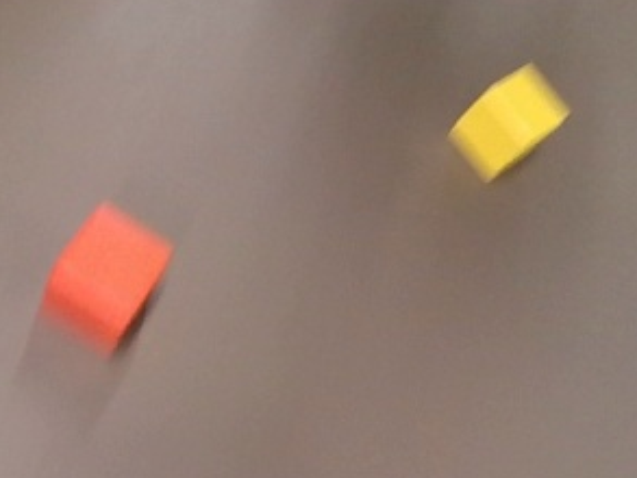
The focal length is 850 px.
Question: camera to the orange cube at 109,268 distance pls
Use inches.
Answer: 18

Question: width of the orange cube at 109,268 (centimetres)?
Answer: 5

